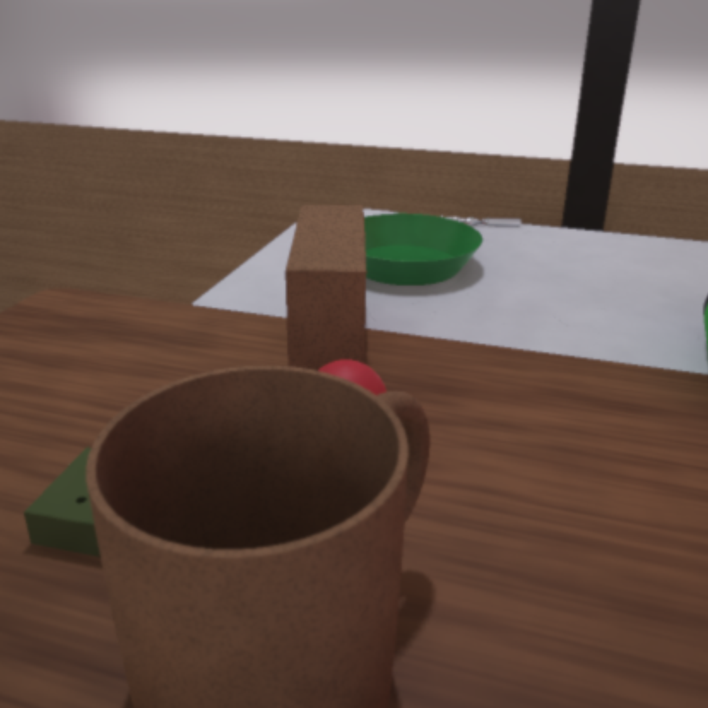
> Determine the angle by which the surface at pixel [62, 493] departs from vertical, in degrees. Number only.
90
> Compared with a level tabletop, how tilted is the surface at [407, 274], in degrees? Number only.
57
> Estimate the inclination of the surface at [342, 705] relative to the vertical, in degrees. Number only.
2
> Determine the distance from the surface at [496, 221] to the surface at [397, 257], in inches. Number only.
5.1
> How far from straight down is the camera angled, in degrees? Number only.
62
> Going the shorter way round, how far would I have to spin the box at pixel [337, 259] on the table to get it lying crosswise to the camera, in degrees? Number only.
90
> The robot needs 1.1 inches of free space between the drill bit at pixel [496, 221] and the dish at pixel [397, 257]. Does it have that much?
yep
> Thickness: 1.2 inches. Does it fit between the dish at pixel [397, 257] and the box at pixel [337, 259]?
nope
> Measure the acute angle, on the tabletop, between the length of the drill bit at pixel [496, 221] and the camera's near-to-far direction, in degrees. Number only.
89
